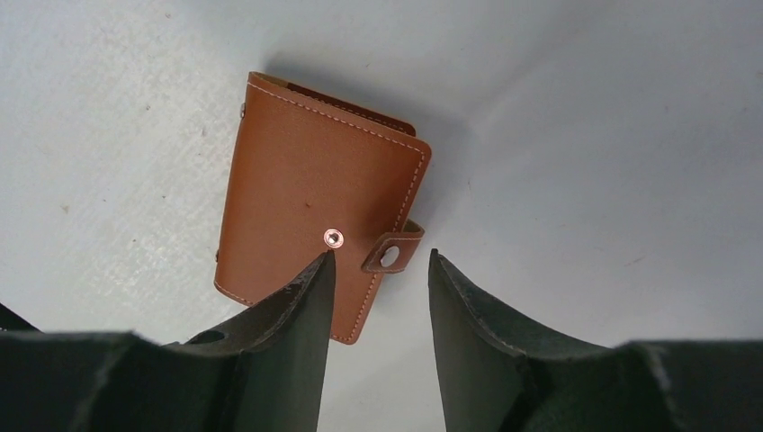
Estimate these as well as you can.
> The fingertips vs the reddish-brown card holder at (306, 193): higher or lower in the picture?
lower
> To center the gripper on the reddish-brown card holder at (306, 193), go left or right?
left
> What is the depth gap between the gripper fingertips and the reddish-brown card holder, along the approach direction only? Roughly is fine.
1 in
